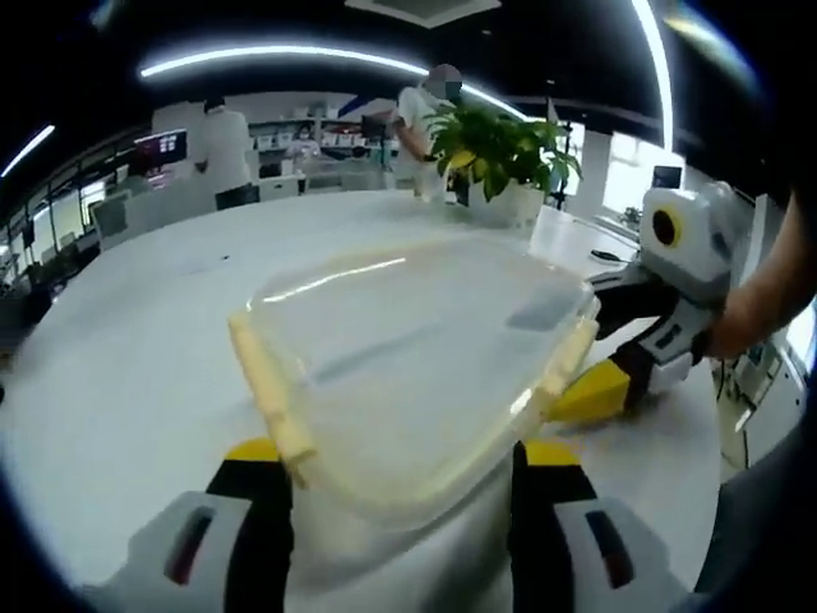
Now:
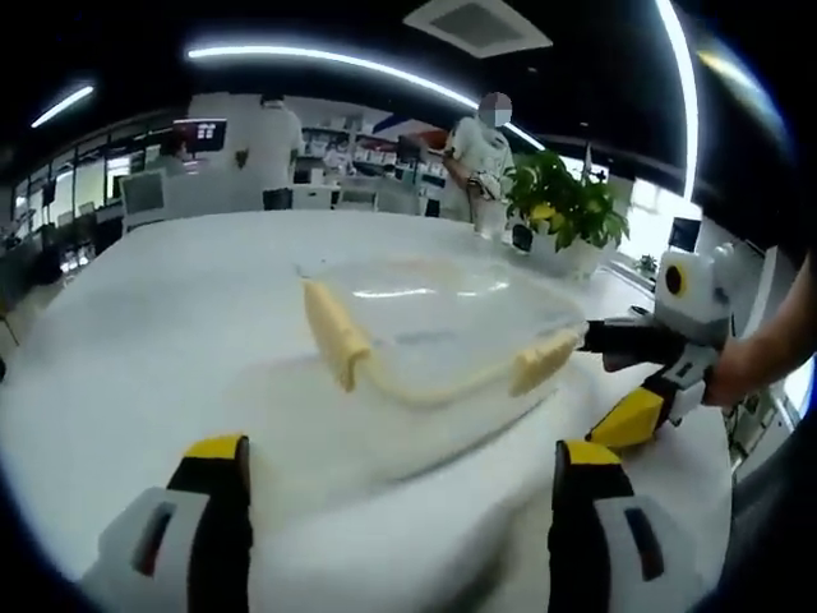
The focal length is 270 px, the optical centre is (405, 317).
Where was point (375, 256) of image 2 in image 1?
[276, 237]
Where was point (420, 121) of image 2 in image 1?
[385, 99]
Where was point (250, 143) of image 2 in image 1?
[208, 148]
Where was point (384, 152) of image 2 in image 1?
[353, 134]
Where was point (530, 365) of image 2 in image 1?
moved
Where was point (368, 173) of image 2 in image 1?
[338, 157]
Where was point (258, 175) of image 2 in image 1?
[215, 178]
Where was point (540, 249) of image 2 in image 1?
[477, 202]
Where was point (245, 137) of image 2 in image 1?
[203, 143]
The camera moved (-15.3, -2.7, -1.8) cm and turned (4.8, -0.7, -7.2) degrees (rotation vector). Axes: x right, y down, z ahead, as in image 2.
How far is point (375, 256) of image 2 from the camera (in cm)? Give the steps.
Same point in image 1: (276, 237)
Lens distortion: too large to triangulate
Estimated depth ≈ 45.0 cm
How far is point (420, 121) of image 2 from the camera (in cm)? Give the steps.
Same point in image 1: (385, 99)
Lens distortion: too large to triangulate
Estimated depth ≈ 475.4 cm
